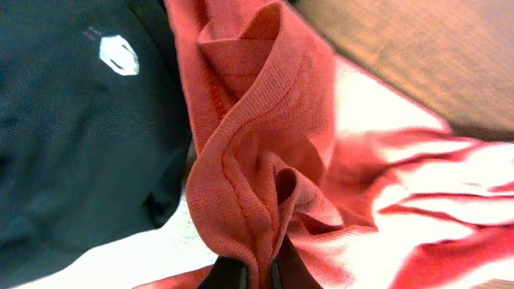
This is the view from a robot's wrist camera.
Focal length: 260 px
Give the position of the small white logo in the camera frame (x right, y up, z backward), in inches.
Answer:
(-3.0, 1.9, -5.4)
